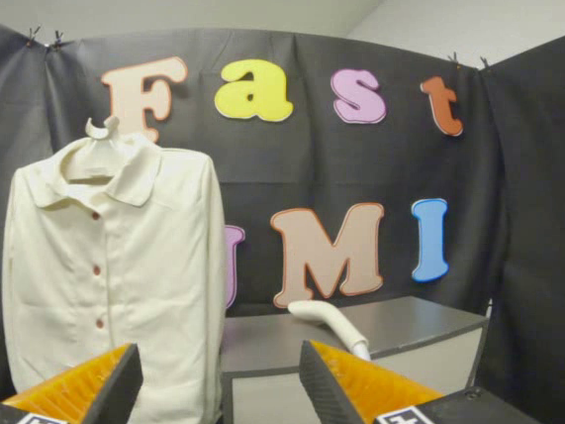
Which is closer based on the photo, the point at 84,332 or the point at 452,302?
the point at 84,332

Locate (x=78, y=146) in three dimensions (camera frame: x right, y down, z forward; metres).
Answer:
(-0.359, -0.140, 0.486)

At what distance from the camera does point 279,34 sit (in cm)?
96.1

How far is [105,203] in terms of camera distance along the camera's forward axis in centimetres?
45.4

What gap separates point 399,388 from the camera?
4.05 inches

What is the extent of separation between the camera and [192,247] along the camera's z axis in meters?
0.479

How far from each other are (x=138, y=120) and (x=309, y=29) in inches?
83.01

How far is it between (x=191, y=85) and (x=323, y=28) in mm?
1976

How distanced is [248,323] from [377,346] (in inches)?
12.15

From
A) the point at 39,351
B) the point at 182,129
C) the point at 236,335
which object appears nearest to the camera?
the point at 39,351

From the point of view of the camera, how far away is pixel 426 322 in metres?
0.570

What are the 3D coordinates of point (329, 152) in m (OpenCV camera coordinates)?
(0.146, -0.204, 0.951)

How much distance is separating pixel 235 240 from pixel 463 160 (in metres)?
0.915

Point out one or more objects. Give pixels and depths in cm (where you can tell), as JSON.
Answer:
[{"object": "grey box-shaped counter", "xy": [377, 327], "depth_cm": 57.8}, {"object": "white curved garment steamer handle", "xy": [329, 317], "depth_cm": 59.9}, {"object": "white hanger", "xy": [102, 133]}, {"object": "cream button-front shirt", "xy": [111, 282], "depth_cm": 44.1}]

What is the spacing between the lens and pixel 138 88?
816mm

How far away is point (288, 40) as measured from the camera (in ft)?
3.166

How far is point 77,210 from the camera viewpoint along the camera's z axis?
1.471ft

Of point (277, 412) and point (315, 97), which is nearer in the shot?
point (277, 412)
